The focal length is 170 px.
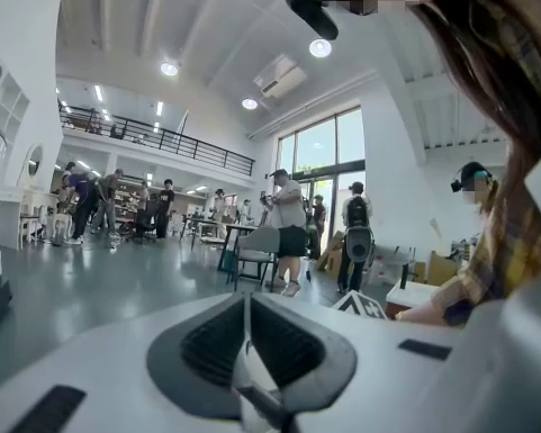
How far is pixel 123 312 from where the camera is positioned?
919 mm

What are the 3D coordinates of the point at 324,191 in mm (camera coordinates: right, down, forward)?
(1649, -742, 5077)

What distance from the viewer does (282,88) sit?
4863 millimetres

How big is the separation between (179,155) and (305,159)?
435.6 cm

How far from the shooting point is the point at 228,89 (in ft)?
18.007

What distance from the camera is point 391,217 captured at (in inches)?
130.25

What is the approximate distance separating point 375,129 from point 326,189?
2.104 m

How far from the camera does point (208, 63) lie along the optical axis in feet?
14.282

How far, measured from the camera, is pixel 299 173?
5.801 meters

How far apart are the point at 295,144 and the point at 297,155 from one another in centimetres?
49.1

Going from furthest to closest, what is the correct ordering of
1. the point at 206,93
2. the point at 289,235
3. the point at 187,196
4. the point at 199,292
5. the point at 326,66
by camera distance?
the point at 187,196 > the point at 206,93 > the point at 326,66 > the point at 289,235 > the point at 199,292

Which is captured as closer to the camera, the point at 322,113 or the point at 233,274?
the point at 233,274

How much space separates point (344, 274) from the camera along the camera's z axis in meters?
2.414

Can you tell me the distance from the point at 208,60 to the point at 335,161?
5421mm

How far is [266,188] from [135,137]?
5050 mm

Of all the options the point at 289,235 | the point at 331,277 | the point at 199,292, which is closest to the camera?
the point at 199,292

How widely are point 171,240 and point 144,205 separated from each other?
146.7cm

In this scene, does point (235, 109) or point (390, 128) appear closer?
point (390, 128)

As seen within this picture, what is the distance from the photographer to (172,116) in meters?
5.747

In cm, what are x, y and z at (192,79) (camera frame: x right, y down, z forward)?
(-283.7, -531.4, 494.4)

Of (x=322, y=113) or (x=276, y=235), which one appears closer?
(x=276, y=235)

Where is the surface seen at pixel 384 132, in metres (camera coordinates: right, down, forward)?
(2.742, -1.949, 3.448)

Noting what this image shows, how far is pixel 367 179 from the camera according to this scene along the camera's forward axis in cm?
377.3
